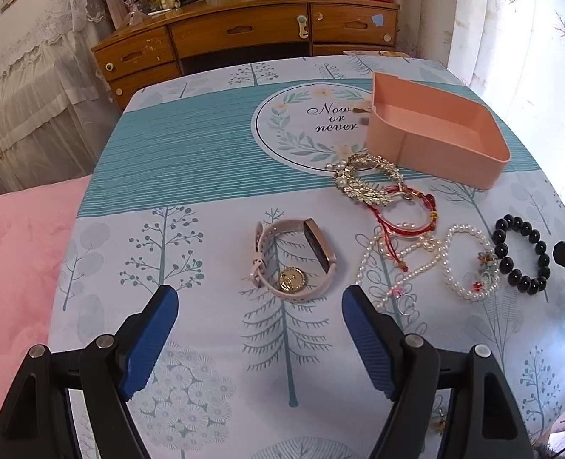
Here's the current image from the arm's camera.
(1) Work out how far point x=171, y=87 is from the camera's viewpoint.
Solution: Approx. 0.397 meters.
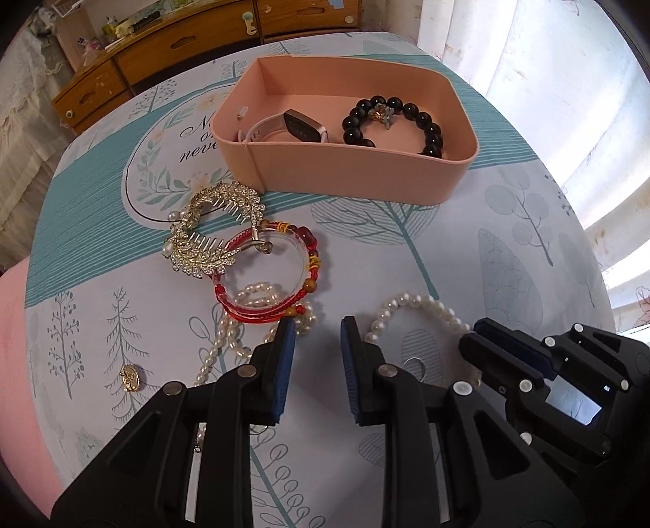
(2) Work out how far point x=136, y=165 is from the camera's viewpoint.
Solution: Approx. 0.196 meters.
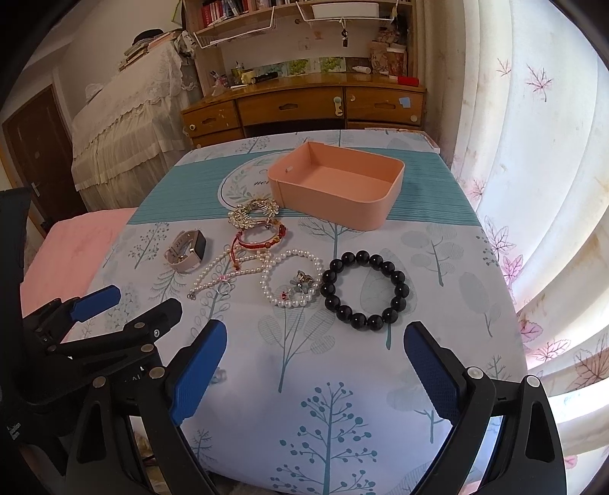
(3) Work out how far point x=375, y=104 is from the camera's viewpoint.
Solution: Approx. 0.783 meters.
